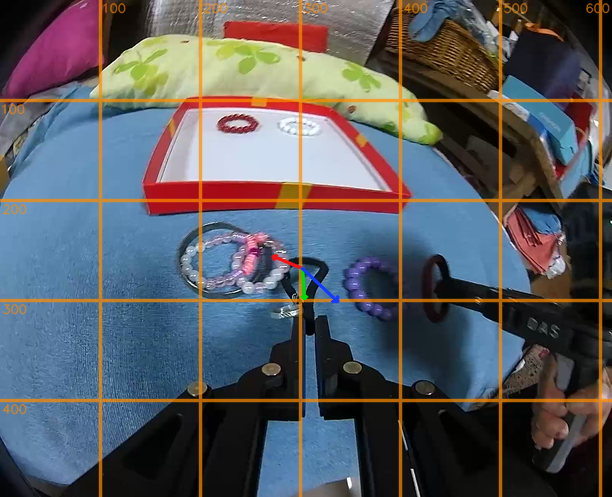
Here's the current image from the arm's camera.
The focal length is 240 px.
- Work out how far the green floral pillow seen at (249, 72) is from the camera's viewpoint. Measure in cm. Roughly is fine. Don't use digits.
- thirty centimetres
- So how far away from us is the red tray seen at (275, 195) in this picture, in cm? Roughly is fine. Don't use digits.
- nineteen centimetres
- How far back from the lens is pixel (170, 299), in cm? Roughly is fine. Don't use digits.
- fourteen centimetres
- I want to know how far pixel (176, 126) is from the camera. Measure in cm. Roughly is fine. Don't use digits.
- twenty-four centimetres
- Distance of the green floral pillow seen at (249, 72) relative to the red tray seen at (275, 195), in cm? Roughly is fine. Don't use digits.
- thirty-one centimetres
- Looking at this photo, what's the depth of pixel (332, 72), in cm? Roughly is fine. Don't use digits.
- thirty-four centimetres
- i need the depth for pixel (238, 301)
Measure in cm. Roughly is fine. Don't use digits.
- fifteen centimetres
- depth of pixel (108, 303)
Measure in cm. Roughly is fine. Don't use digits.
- twelve centimetres
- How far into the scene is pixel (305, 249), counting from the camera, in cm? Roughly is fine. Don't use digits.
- nineteen centimetres
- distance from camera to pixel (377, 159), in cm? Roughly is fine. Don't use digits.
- twenty-nine centimetres
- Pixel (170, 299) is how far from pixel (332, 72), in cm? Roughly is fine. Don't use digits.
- forty-six centimetres
